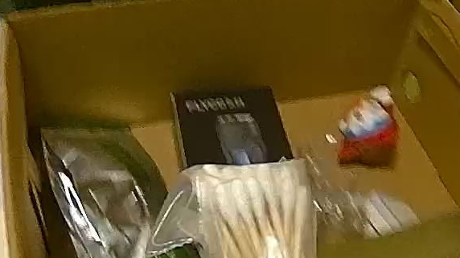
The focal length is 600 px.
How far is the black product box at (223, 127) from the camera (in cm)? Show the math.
True size ≈ 7.9 cm
Opposite edges: (177, 130), (283, 124)
Size in pixels = sqrt((283 - 177)^2 + (130 - 124)^2) = 106 px
Depth = focal length * true size / size in pixels = 600 * 7.9 / 106 = 44.7 cm
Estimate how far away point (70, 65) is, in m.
0.415
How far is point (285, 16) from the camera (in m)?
0.453
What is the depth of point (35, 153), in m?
0.427
